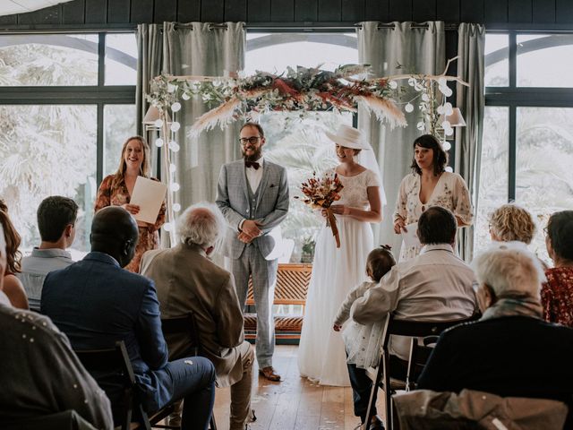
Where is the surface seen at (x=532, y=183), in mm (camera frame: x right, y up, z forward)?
(2410, 312, 6988)

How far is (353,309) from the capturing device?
3.41 metres

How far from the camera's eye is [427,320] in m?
3.16

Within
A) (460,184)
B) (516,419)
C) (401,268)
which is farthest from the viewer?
(460,184)

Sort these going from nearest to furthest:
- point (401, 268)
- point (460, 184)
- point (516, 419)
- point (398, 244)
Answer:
point (516, 419) → point (401, 268) → point (460, 184) → point (398, 244)

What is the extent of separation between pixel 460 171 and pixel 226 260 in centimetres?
263

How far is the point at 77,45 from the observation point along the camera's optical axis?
717 cm

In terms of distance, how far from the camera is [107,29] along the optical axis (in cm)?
703

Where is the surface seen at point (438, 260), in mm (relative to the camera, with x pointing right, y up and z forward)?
(698, -208, 3275)

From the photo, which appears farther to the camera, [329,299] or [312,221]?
[312,221]

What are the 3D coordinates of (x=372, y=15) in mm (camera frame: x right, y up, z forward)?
(824, 1920, 6867)

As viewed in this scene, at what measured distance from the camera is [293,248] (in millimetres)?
6980

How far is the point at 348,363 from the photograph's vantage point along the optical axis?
3.78 metres

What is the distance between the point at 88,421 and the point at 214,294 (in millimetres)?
1464

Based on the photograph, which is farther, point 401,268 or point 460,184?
point 460,184

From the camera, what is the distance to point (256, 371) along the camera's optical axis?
17.9 feet

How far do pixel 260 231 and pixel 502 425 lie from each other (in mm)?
3268

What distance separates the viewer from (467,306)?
3271mm

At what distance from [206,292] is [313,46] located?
4.38m

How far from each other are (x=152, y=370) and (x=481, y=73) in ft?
16.5

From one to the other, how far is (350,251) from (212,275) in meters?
2.07

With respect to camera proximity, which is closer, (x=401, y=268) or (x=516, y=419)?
(x=516, y=419)

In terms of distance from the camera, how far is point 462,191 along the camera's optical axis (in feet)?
16.0
